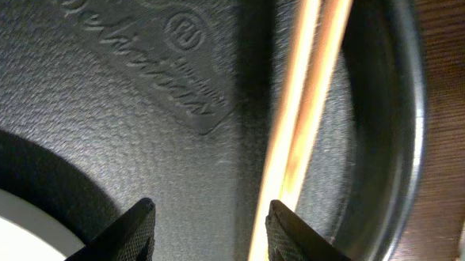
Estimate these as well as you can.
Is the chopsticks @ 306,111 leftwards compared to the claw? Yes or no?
No
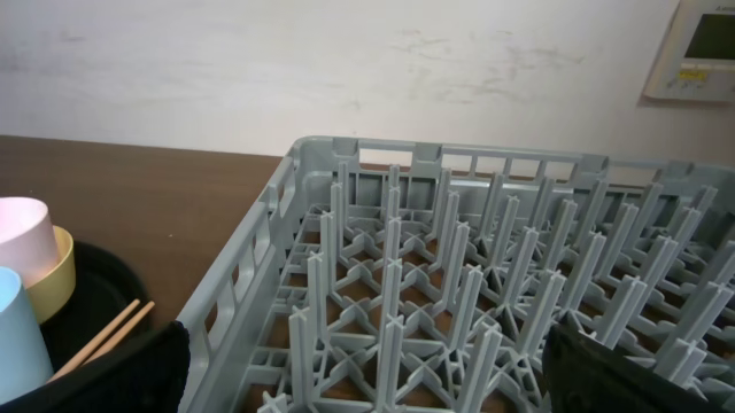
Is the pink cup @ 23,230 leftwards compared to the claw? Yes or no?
Yes
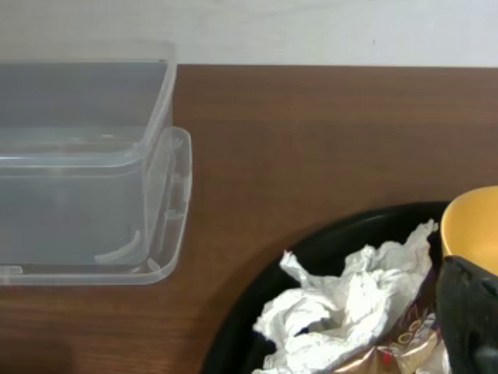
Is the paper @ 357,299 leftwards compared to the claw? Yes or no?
No
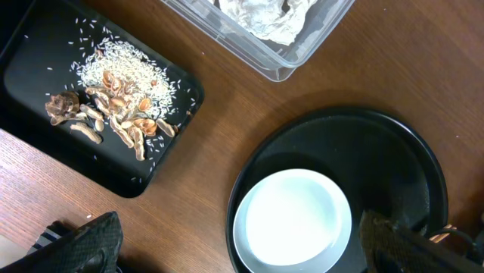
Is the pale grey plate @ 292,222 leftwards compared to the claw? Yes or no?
No
